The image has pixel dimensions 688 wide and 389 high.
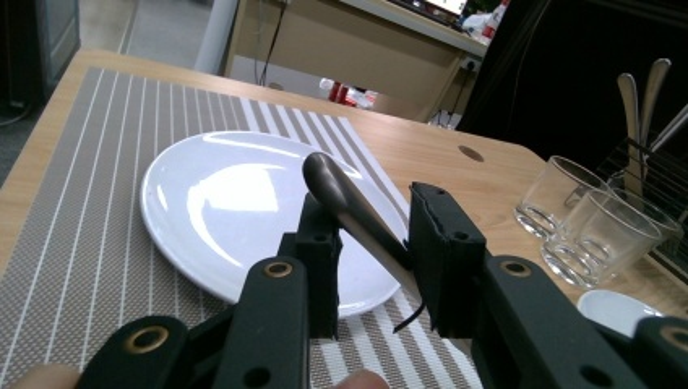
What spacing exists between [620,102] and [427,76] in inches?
37.17

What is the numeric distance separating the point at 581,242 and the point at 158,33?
2.644 m

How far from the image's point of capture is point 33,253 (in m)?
0.184

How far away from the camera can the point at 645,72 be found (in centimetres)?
117.5

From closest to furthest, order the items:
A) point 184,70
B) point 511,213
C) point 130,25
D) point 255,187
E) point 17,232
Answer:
point 17,232 < point 255,187 < point 184,70 < point 511,213 < point 130,25

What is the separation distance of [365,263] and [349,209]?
0.184m

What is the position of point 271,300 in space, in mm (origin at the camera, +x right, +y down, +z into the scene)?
(-13, 19, 62)

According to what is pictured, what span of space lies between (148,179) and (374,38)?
166.7cm

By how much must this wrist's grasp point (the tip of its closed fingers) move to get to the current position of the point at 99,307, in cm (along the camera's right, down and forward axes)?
(-13.1, 4.9, 6.1)

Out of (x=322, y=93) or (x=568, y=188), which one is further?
(x=322, y=93)

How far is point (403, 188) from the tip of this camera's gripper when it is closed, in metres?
0.292

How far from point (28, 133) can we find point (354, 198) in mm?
1428

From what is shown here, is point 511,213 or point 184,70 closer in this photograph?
point 184,70

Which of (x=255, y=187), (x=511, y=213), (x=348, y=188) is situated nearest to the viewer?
(x=348, y=188)

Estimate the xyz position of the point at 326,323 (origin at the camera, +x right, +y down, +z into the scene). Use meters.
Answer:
(-0.004, 0.031, 0.083)

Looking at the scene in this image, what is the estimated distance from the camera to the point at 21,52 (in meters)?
1.030

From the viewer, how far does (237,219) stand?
0.834 feet

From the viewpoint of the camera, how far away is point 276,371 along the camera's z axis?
0.048m

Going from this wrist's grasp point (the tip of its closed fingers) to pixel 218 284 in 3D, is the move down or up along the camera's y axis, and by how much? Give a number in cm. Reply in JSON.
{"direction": "down", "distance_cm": 4.1}

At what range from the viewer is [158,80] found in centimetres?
38.7

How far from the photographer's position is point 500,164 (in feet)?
1.985

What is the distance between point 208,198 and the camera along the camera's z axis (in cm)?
25.8

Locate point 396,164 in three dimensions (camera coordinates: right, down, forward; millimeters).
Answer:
(68, -38, 446)

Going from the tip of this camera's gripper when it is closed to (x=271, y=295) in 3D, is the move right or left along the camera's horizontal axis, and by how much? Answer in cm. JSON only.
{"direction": "left", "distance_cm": 2.2}

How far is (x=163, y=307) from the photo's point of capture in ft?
0.613

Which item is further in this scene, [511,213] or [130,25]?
[130,25]
